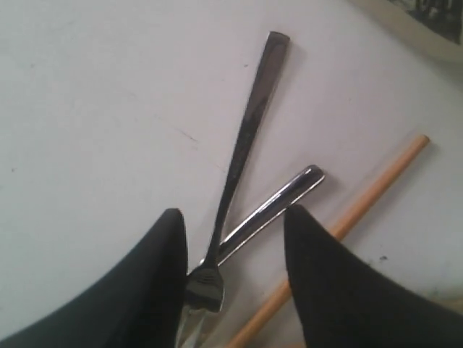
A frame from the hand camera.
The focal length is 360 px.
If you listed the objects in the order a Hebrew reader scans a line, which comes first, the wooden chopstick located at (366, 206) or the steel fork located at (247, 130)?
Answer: the wooden chopstick
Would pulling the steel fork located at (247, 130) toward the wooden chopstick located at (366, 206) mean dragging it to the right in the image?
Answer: yes
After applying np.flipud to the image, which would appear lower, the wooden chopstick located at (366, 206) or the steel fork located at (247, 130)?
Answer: the steel fork
